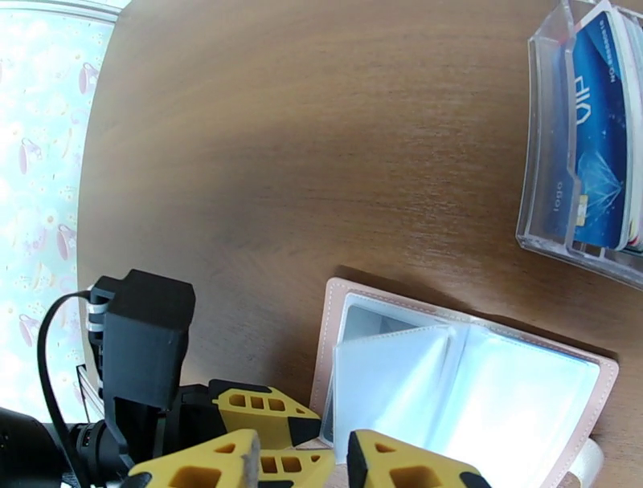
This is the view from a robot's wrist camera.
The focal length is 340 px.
Which is closer to where the photo was taken from, the spot at pixel (583, 406) or the spot at pixel (79, 305)?
The closer one is the spot at pixel (583, 406).
Estimate the camera's range to the spot at pixel (95, 182). A rough figure will do.
0.39 meters.
From where this photo was taken, how far away is the spot at pixel (318, 413)? A rough figure will do.
0.20 meters from the camera.
distance from the spot at pixel (202, 262) to the spot at pixel (95, 182)? A rough figure will do.
I'd say 0.29 meters.
